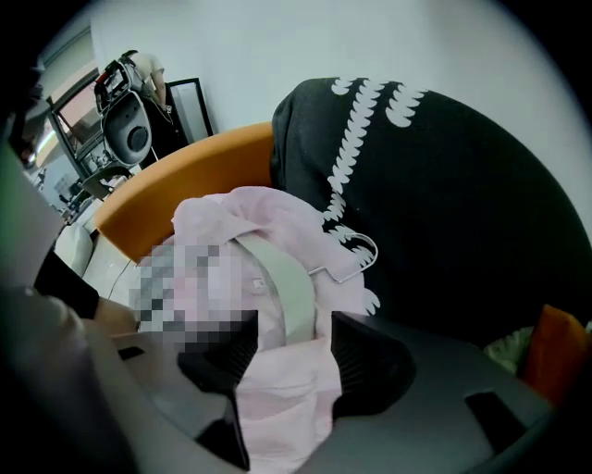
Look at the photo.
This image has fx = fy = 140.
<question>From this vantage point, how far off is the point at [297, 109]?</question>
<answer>26.3 cm.</answer>
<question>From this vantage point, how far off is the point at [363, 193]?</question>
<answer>21.6 cm.</answer>
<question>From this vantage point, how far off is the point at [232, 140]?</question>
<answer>27.6 cm.</answer>
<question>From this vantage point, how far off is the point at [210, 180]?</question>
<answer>29.9 cm.</answer>
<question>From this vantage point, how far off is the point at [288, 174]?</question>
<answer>36.3 cm.</answer>
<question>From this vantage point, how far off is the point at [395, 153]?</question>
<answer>15.5 cm.</answer>
